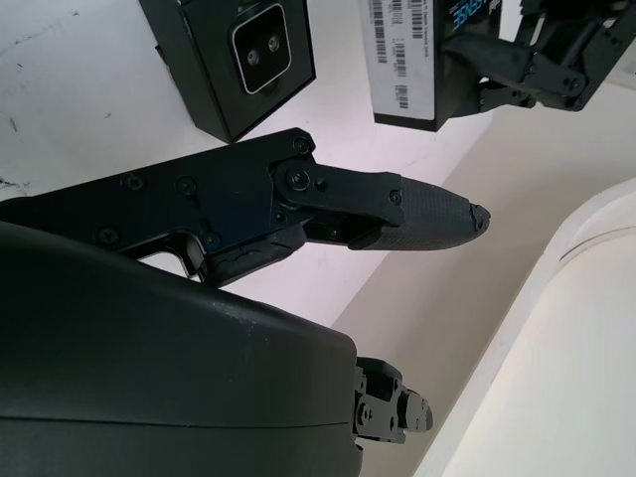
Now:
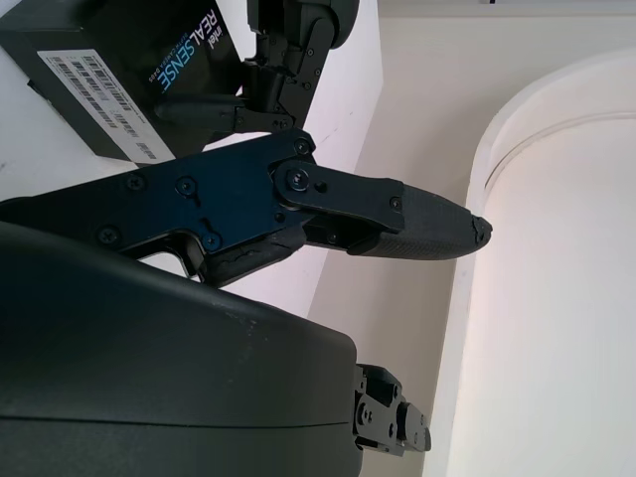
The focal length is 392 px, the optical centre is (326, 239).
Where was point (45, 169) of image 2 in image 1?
[144, 129]
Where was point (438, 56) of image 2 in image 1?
[555, 110]
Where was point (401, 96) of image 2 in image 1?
[502, 140]
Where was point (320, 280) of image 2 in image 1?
[357, 295]
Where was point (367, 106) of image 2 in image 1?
[463, 140]
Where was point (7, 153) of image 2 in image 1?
[118, 107]
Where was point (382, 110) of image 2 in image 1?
[476, 148]
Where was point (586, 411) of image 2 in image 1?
out of view
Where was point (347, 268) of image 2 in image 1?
[387, 293]
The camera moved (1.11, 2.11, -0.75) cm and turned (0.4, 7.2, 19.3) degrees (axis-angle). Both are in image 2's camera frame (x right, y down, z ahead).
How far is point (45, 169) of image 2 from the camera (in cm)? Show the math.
Same point in image 1: (144, 129)
Lens distortion: small
Without the rotation = (144, 129) rotated by (-0.4, -7.2, -19.3) degrees = (53, 204)
Parallax in y = 204 - 169 = 35 px
Pixels from centre = 204 - 239 = -35 px
Depth = (focal length * move down - pixels from centre * move ahead) / parallax = (392 * 2.11 - (-35) * (-0.75)) / 35 = (827.12 - 26.25) / 35 = 800.87 / 35 = 22.9 cm
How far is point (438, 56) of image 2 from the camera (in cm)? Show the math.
Same point in image 1: (555, 110)
Lens distortion: small
Without the rotation = (555, 110) rotated by (-0.4, -7.2, -19.3) degrees = (443, 63)
Parallax in y = 63 - 56 = 7 px, too small to triangulate
Depth by eye ~ 87.3 cm
